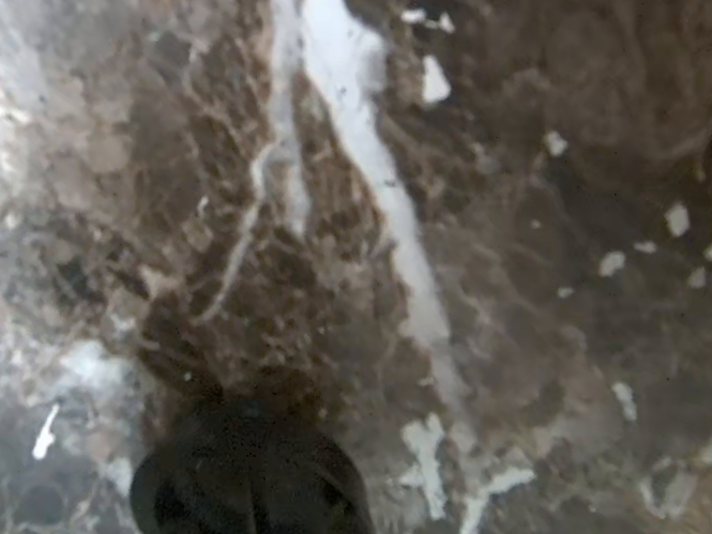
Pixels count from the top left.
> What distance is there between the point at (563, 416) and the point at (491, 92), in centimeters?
My estimate is 5.4 centimeters.
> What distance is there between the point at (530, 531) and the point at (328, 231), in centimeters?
My estimate is 6.6 centimeters.
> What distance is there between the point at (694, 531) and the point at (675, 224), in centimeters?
My estimate is 5.9 centimeters.
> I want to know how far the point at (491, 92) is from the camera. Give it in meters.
Close to 0.093 meters.
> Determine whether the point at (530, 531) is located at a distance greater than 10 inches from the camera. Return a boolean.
false
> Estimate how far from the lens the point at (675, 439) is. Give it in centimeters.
13.0 centimeters, roughly.
